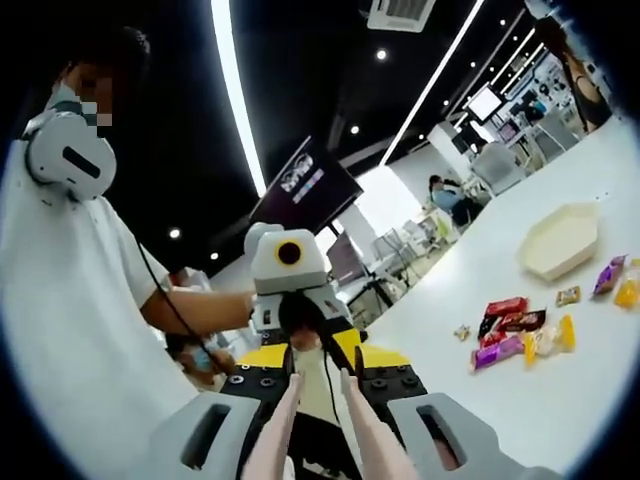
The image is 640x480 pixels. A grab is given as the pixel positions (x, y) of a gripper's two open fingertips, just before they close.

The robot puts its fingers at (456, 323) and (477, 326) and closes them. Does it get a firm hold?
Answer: No

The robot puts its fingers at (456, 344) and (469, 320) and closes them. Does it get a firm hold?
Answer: No

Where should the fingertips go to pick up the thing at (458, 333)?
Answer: [[451, 340], [477, 324]]

